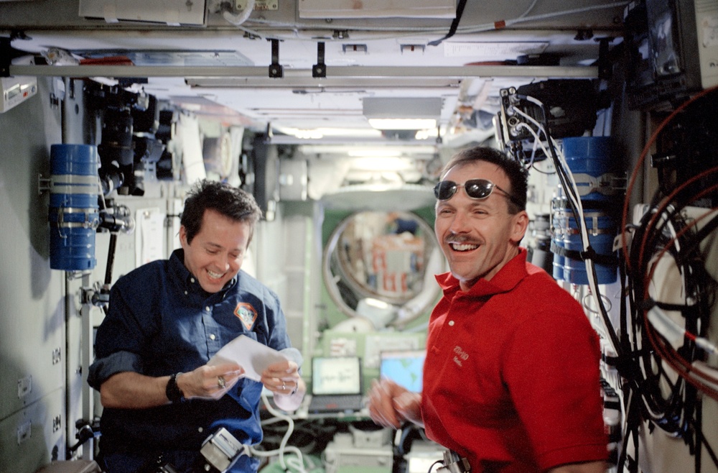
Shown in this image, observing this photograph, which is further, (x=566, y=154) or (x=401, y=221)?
(x=401, y=221)

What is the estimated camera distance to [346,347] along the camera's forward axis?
6613mm

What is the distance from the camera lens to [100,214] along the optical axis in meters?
2.98

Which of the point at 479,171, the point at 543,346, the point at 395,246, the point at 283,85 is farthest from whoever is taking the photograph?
the point at 395,246

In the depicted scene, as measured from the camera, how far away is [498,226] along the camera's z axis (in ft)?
6.25

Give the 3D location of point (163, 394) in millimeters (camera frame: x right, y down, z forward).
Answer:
(-785, 632, 2189)

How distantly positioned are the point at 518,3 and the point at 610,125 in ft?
2.53

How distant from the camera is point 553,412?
4.85ft

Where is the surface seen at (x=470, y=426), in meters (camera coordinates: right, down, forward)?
(0.36, 0.61, 1.74)

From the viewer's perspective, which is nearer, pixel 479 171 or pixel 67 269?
pixel 479 171

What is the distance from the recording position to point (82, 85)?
3.03 meters

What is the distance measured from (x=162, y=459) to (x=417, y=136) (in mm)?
3152

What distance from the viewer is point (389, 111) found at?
3.56 m

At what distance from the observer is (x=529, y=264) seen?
1.96 metres

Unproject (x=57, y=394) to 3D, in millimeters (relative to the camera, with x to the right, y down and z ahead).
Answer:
(-1604, 839, 2906)

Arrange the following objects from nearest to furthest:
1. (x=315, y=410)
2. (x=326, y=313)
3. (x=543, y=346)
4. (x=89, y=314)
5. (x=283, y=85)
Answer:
1. (x=543, y=346)
2. (x=283, y=85)
3. (x=89, y=314)
4. (x=315, y=410)
5. (x=326, y=313)

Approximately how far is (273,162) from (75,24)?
156 inches

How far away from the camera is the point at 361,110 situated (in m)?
4.09

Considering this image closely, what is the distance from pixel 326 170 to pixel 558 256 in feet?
15.5

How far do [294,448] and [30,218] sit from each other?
3.56 meters

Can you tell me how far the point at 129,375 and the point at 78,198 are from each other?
0.98m

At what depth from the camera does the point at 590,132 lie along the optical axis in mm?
2756

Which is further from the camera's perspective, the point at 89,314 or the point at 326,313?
the point at 326,313
